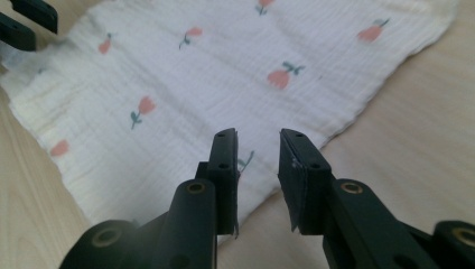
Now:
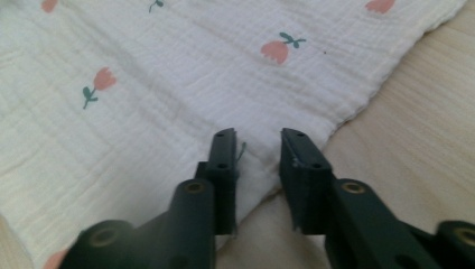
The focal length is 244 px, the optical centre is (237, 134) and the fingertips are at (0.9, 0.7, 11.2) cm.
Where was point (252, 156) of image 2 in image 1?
[258, 162]
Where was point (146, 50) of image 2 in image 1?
[177, 81]
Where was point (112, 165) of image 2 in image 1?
[153, 171]
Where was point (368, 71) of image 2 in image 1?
[355, 92]
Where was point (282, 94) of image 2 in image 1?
[284, 114]
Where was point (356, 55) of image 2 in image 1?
[347, 79]
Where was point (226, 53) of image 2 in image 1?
[240, 81]
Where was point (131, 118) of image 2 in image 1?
[167, 135]
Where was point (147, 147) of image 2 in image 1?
[179, 157]
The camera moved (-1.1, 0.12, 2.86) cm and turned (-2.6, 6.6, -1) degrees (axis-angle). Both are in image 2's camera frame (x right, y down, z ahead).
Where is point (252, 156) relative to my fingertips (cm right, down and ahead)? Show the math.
Match in image 1: (258, 162)
Lens distortion: small
With the camera's turn undone = (258, 162) rotated by (2.6, -6.6, 1) degrees = (229, 151)
Shift in x = 229 − 252 = -23 px
Pixels from centre = 229 − 237 = -8 px
Depth = (focal length × move right − pixels from centre × move ahead) / shift = (244 × (-1.1) − (-8) × 2.86) / (-23) = (-268.4 − (-22.88)) / (-23) = -245.52 / (-23) = 10.7 cm
Right of the camera = (x − centre x) × depth / focal length = (252 − 237) × 10.7 / 244 = 0.7 cm
Down from the camera = (y − centre y) × depth / focal length = (156 − 134) × 10.7 / 244 = 1.0 cm
Offset = (right, down, depth) − fingertips = (0.7, 1.0, 10.7) − (0.9, 0.7, 11.2) = (-0.2, 0.3, -0.5) cm
Between the fingers? yes
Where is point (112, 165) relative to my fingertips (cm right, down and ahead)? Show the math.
Match in image 1: (153, 171)
Lens distortion: small
With the camera's turn undone = (153, 171) rotated by (2.6, -6.6, 1) degrees = (120, 159)
Shift in x = 120 − 112 = 8 px, too small to triangulate
Estimated depth ≈ 10.7 cm
Right of the camera = (x − centre x) × depth / focal length = (112 − 237) × 10.7 / 244 = -5.5 cm
Down from the camera = (y − centre y) × depth / focal length = (165 − 134) × 10.7 / 244 = 1.4 cm
Offset = (right, down, depth) − fingertips = (-5.5, 1.4, 10.7) − (0.9, 0.7, 11.2) = (-6.4, 0.7, -0.5) cm
Between the fingers? no
